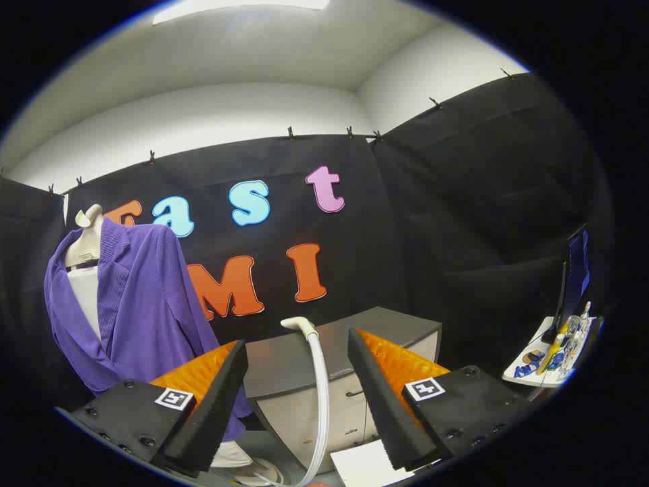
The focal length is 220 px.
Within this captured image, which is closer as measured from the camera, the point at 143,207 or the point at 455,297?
the point at 143,207

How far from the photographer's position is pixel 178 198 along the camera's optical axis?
97.8cm

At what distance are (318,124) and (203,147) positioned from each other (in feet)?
2.858

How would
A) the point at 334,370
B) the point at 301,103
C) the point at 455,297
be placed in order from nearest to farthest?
the point at 334,370 → the point at 455,297 → the point at 301,103

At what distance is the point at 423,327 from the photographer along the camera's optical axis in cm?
57.6

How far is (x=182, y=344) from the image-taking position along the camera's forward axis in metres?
0.315

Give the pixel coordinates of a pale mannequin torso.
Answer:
[82,256]

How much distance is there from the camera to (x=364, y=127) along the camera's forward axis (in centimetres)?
162.7

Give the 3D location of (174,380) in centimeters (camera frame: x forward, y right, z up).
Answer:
(7.0, -7.2, -7.9)

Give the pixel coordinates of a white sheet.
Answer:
(365, 467)

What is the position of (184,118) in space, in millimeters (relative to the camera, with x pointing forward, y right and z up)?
(1107, -954, 1062)

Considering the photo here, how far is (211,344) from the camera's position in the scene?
37.5 cm

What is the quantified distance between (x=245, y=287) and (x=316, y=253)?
0.433m

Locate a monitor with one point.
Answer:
(574, 270)

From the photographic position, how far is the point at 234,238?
105.7 centimetres

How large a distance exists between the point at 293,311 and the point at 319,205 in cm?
69.9

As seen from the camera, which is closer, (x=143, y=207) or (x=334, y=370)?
(x=334, y=370)

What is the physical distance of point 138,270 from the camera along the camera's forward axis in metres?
0.316

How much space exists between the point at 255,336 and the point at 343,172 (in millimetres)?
1238

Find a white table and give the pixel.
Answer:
(531, 379)

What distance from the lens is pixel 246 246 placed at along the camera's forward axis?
3.526ft

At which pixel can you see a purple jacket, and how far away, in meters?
(142, 304), 0.303 meters

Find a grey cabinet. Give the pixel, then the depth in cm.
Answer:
(331,362), 47.3 cm
